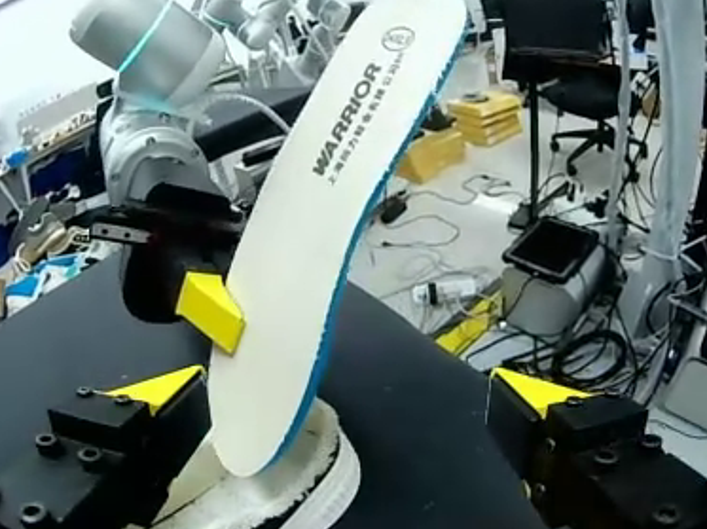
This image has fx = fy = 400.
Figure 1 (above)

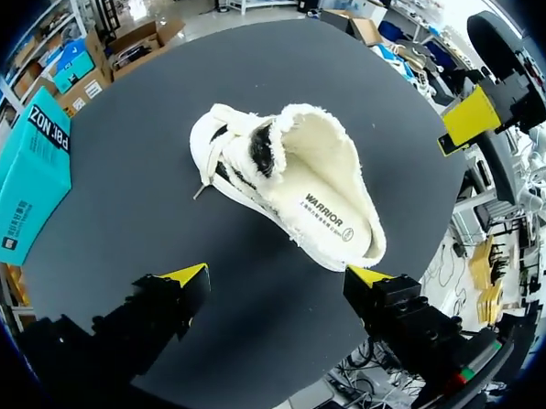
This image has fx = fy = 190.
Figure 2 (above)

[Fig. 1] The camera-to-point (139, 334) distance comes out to 39.8cm.
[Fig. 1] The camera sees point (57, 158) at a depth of 313.2cm.
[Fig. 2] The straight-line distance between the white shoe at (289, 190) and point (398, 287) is 16.0cm.
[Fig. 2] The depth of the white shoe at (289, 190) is 21.4cm.
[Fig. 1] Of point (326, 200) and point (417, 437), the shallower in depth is point (326, 200).
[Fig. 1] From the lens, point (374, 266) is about 172.7cm away.
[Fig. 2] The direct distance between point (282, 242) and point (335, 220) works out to 6.5cm.
